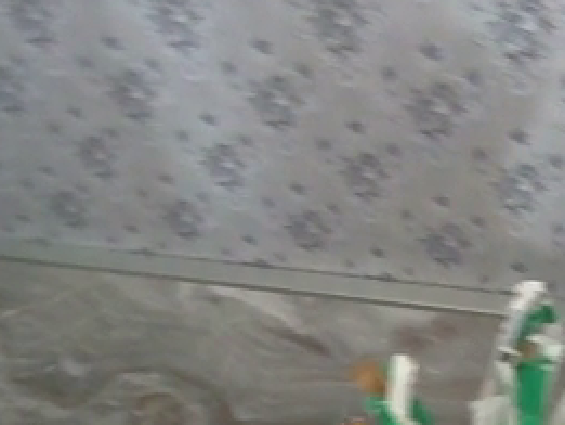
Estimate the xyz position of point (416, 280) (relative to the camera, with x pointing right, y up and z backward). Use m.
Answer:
(0.113, -0.058, -0.705)

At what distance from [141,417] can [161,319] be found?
0.096m

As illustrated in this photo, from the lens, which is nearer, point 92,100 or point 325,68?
point 325,68

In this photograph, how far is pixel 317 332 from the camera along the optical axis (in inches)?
26.56

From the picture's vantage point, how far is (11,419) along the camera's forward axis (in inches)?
26.67

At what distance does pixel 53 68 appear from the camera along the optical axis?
675mm

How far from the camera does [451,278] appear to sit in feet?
2.276

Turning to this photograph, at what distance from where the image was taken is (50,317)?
749 mm

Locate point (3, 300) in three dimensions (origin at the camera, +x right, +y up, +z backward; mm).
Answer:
(-250, -81, -778)

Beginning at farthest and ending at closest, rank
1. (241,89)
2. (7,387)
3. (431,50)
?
(7,387)
(241,89)
(431,50)

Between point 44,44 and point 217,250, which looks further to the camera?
point 217,250

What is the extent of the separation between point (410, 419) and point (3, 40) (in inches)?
17.75

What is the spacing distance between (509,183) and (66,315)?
0.395 metres

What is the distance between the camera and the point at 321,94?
607 millimetres

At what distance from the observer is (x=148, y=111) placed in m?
0.675

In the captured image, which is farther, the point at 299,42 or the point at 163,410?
the point at 163,410

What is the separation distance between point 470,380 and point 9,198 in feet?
1.509

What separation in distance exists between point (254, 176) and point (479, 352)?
0.225 meters

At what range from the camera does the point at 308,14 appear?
565mm

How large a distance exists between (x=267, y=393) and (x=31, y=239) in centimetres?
32.0

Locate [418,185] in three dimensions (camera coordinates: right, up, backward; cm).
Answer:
(10.2, 1.9, -63.5)

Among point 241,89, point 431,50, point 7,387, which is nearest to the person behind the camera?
point 431,50

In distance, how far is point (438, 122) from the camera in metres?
0.589
